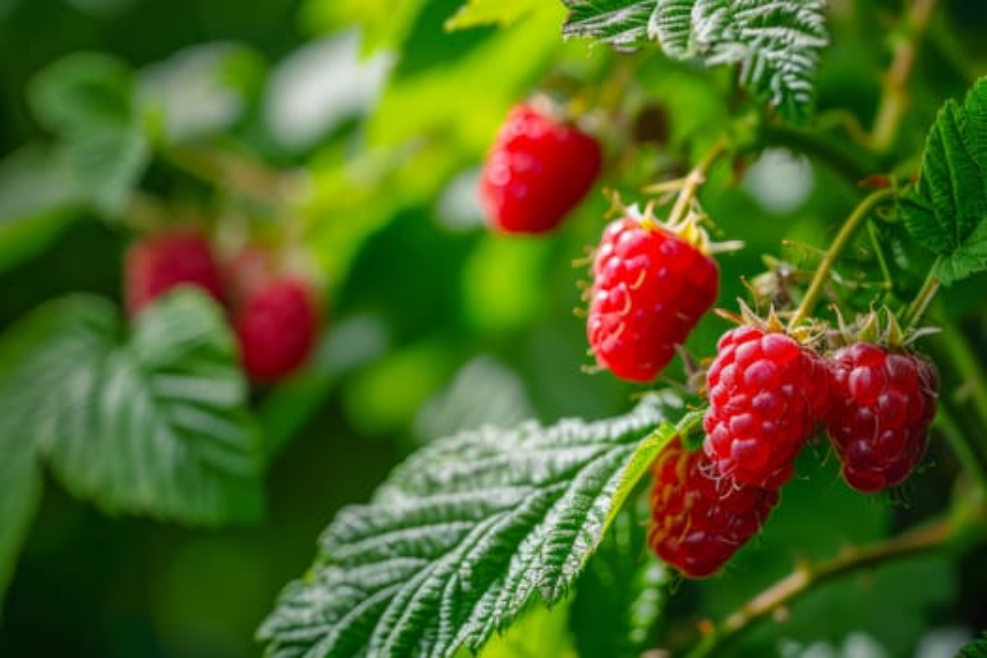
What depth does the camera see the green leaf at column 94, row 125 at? 524 mm.
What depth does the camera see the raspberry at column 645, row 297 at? 309 mm.
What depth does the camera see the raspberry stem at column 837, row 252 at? 298 mm.
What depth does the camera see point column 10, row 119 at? 715 mm.
